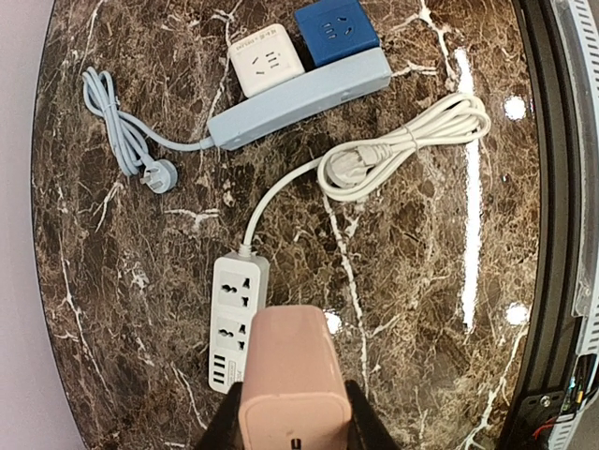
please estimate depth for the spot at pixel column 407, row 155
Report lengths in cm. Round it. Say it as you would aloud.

Twenty-seven centimetres

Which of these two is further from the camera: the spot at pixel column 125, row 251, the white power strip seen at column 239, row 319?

The spot at pixel column 125, row 251

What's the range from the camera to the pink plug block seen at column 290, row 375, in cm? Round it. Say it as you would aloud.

Seven centimetres

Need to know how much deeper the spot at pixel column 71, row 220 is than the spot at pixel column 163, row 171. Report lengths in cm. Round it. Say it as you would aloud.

Seven centimetres

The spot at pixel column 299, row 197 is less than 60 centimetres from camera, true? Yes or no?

Yes

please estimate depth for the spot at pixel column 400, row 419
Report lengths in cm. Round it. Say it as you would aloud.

Thirty-one centimetres

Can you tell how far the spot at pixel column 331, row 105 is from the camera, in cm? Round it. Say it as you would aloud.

Twenty-nine centimetres

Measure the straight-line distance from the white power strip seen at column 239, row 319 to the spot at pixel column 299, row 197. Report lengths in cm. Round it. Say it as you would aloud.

Fourteen centimetres

